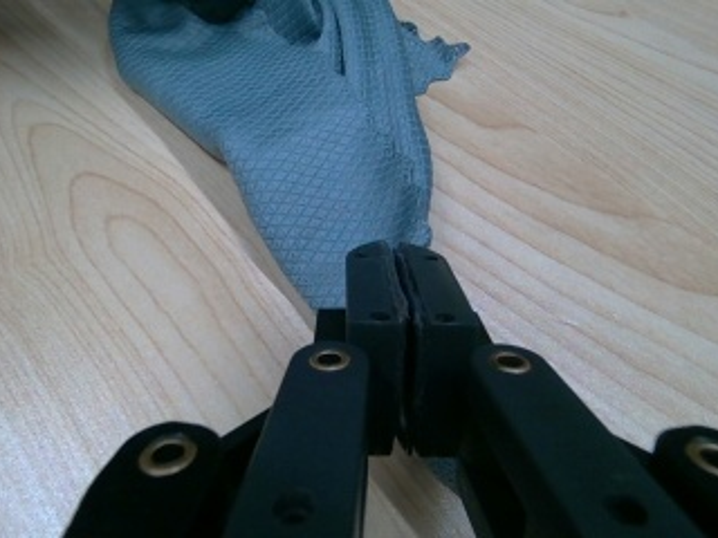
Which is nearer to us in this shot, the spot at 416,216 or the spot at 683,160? spot at 416,216
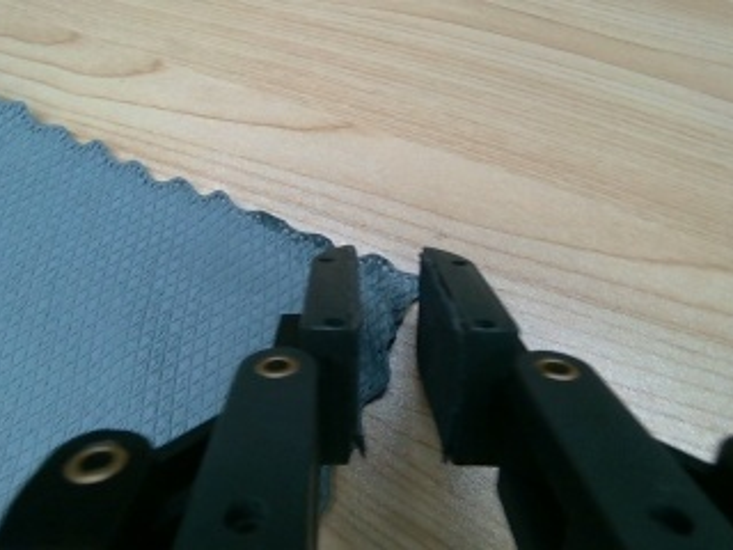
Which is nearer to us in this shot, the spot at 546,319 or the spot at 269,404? spot at 269,404
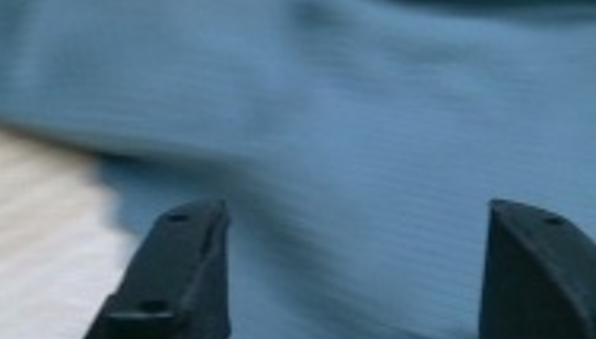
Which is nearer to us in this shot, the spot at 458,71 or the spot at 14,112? spot at 14,112
